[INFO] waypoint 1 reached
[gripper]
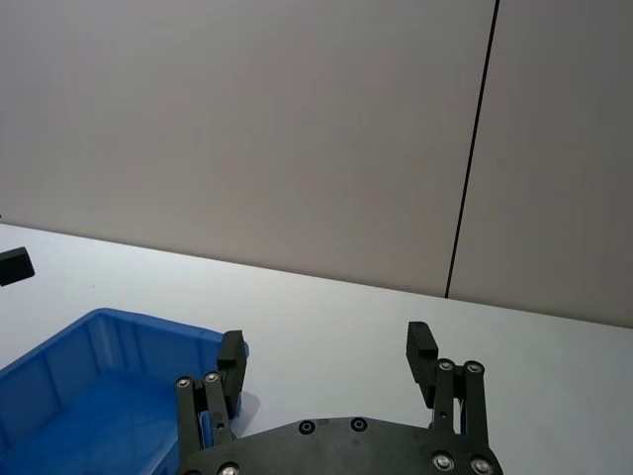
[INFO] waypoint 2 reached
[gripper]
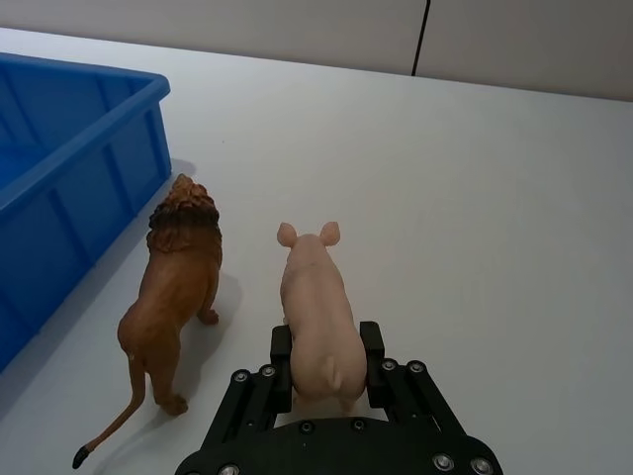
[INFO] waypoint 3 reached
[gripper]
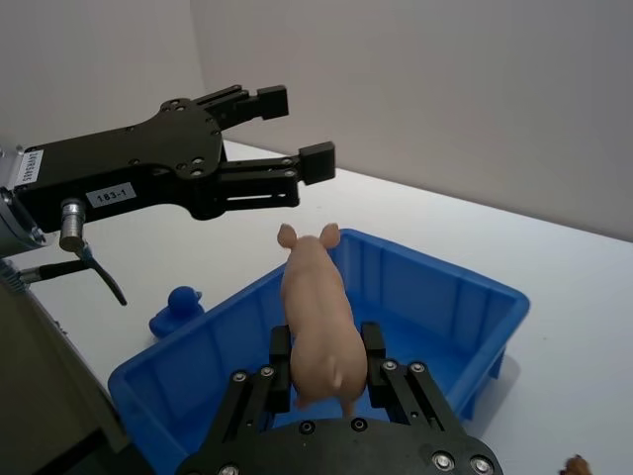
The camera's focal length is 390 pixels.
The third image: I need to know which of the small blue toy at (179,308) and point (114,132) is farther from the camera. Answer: small blue toy at (179,308)
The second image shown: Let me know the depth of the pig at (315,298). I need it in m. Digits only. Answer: 0.164
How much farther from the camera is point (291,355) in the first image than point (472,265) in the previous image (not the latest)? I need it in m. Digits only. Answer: 0.203
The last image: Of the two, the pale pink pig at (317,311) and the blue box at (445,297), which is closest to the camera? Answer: pale pink pig
